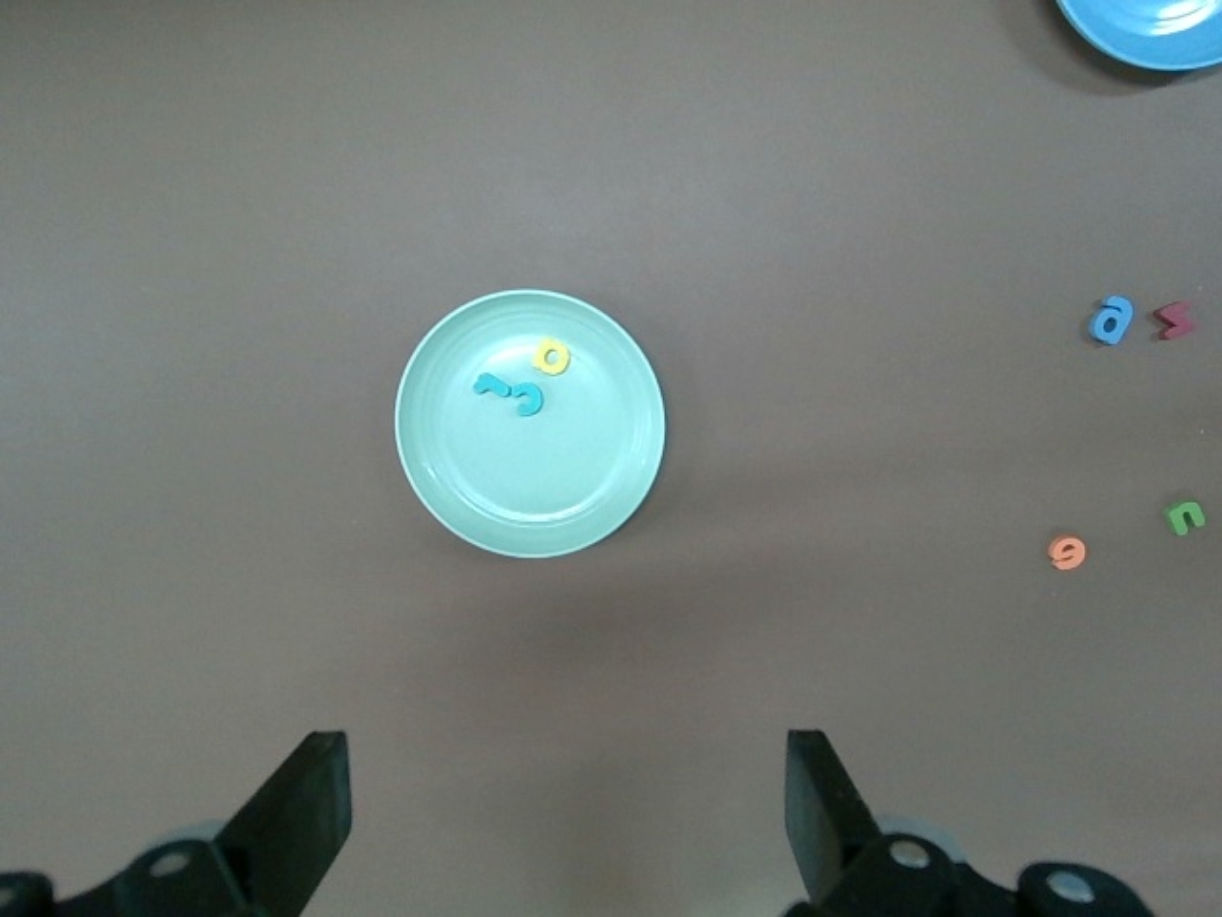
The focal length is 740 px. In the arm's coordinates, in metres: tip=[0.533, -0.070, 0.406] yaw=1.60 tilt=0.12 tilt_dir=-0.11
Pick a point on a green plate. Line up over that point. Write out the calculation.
Green plate: pixel (531, 472)
Spot straight below the gripper: (611, 441)
Offset right in the image ≈ -0.062 m
Offset up in the image ≈ -0.023 m
Image right, in the arm's axes = (cos(yaw), sin(yaw)) = (cos(1.60), sin(1.60)) = (-0.029, 1.000)
Image up, in the arm's axes = (-sin(yaw), cos(yaw)) = (-1.000, -0.029)
Move = offset right × image right + offset up × image up = -0.062 × (-0.029, 1.000) + (-0.023) × (-1.000, -0.029) = (0.025, -0.061) m
New position = tip + move = (0.533, -0.070) + (0.025, -0.061) = (0.558, -0.131) m
Distance to move = √(0.025² + (-0.061)²) = 0.066 m
Lined up already (within 0.02 m)? 0.066 ≥ 0.02, so no
